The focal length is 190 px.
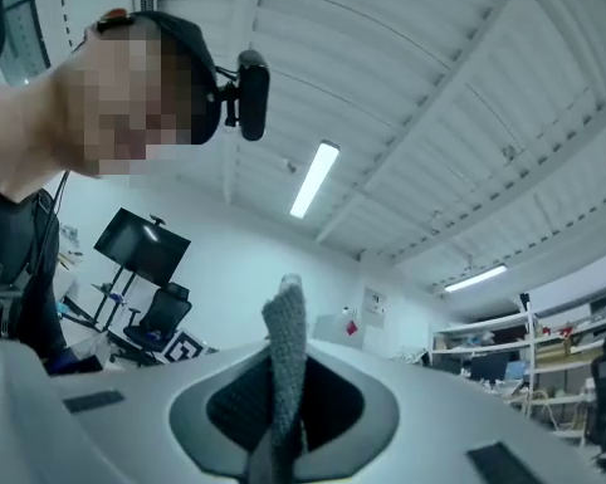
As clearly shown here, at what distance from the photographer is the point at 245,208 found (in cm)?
314.7

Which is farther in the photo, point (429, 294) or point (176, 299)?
point (429, 294)

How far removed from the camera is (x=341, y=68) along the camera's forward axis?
1.290m

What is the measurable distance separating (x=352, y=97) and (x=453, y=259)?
3.060 meters

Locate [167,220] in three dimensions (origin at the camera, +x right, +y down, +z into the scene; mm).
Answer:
(-2104, -336, 2541)

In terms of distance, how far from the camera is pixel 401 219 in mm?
2565

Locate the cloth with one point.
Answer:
[286,365]

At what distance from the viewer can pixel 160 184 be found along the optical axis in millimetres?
2724

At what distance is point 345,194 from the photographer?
249.0 centimetres

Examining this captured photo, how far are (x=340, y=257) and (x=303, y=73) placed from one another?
9.032 ft

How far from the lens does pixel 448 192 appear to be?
1.960 m

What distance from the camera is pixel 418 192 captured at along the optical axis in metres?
2.112

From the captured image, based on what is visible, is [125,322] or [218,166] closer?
[125,322]

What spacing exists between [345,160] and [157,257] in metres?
2.631

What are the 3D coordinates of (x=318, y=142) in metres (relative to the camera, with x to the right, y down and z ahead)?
(0.184, -1.108, 1.970)

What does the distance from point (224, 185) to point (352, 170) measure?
1.890 metres

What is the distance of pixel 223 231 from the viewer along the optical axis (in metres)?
2.810

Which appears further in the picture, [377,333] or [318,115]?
[377,333]
